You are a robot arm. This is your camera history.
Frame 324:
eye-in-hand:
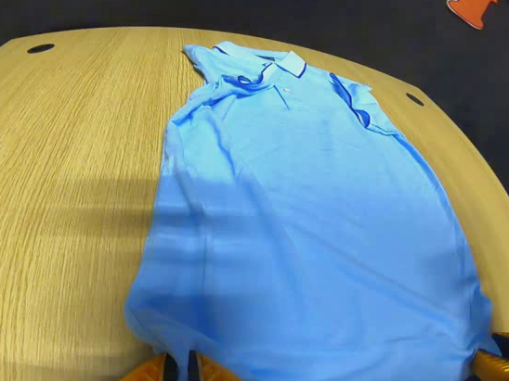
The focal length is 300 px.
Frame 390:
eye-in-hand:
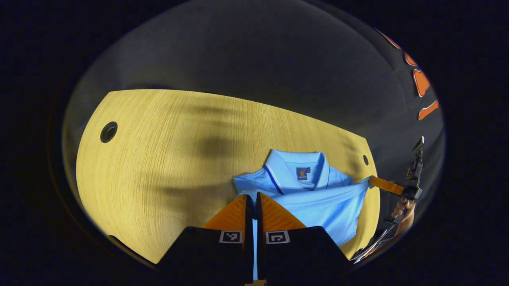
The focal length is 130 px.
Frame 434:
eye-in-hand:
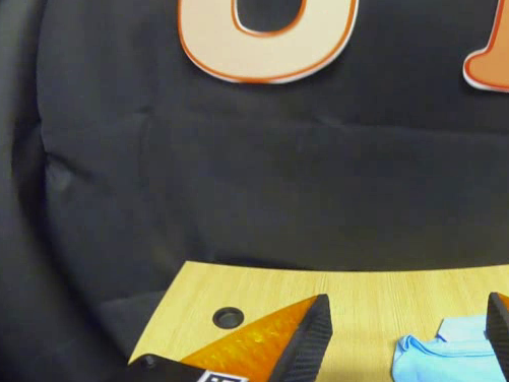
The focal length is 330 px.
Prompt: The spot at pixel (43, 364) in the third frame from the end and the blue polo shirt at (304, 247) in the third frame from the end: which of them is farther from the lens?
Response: Farther: the blue polo shirt at (304, 247) in the third frame from the end

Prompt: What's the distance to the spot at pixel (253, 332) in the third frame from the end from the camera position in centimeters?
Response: Approximately 17.0 cm.

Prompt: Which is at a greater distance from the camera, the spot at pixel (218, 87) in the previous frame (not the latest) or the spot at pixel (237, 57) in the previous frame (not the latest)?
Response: It would be the spot at pixel (218, 87) in the previous frame (not the latest).

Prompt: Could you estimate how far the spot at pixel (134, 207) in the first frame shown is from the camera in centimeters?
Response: Somewhere near 21.8 cm.

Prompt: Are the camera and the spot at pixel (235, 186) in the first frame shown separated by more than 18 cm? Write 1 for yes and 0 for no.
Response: 1

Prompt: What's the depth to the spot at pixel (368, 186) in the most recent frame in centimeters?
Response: I'd say 44.8 cm.

